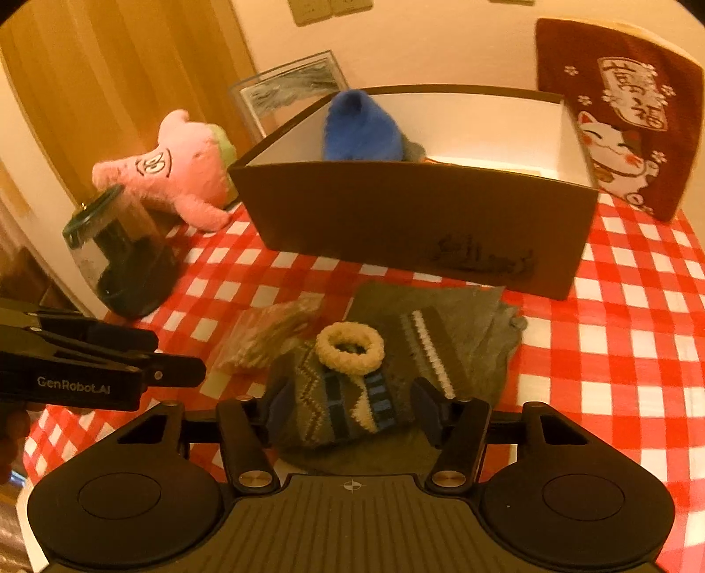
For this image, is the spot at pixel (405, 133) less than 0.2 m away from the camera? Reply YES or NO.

NO

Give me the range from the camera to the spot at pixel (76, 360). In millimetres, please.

Depth: 98 mm.

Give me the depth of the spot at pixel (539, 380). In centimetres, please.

21.9 cm, roughly.

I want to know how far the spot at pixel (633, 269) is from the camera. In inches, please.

The camera is 9.8 in from the spot at pixel (633, 269).

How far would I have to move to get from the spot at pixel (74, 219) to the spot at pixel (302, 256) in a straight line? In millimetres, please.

Around 291 mm, point to point.

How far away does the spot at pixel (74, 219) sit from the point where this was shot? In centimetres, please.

Maybe 27.6 cm.

